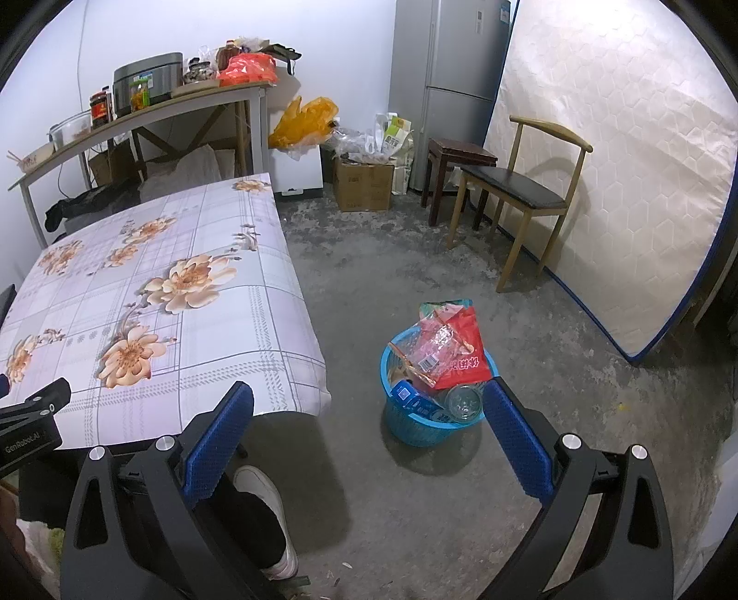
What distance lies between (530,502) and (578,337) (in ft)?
2.400

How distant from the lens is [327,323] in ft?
3.096

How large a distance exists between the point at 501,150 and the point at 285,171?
132.0 centimetres

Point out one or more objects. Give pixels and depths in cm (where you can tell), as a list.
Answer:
- red snack bag [461,362]: 58.5 cm
- blue plastic basket [406,426]
- clear bottle [463,401]
- wooden chair [530,194]: 90.0 cm
- leaning mattress [622,184]

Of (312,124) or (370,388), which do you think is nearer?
(370,388)

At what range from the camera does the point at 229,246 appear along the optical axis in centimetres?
36.1

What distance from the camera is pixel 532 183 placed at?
1.040m

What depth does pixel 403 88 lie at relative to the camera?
155.7 cm

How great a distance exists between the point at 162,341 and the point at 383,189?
1470 millimetres

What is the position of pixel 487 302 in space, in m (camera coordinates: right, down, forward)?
(0.483, -0.013, 1.063)

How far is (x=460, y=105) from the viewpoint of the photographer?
1.410 m

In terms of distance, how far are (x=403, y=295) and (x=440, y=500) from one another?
2.373ft

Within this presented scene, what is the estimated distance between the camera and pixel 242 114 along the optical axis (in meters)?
1.211

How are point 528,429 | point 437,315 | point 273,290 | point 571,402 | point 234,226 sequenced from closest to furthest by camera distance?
point 528,429
point 273,290
point 234,226
point 437,315
point 571,402

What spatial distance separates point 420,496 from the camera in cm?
55.1

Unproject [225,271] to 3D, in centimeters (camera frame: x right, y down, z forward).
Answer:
(-17.3, -4.2, 32.0)

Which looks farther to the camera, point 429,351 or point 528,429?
point 429,351

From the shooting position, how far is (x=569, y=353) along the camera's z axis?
87.8cm
